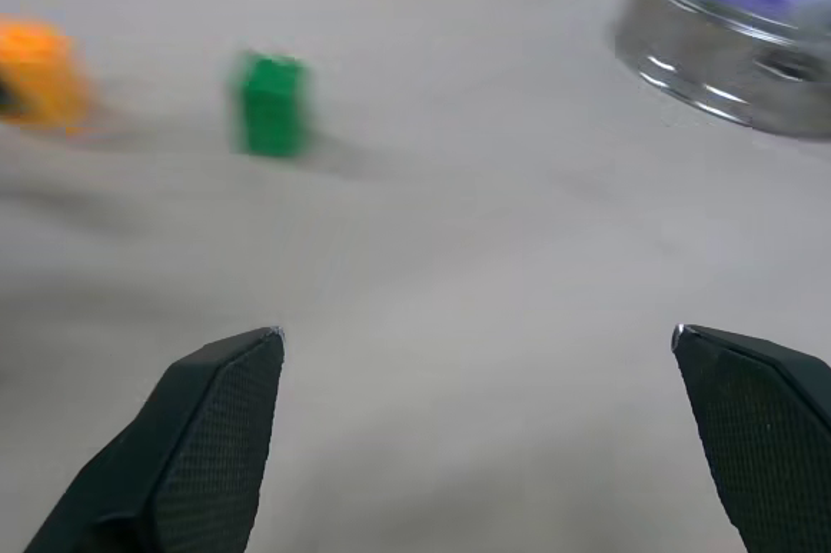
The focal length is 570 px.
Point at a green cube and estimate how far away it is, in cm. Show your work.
Location: (273, 106)
Opposite edges: (271, 55), (271, 156)
Span in the image = 156 − 55 = 101 px
Actual span ≈ 4.7 cm
Distance = focal length × actual span ÷ span in the image = 570 × 4.7 ÷ 101 = 26.5 cm
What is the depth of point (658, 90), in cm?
38.7
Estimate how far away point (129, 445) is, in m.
0.062
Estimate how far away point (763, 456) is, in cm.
7.6
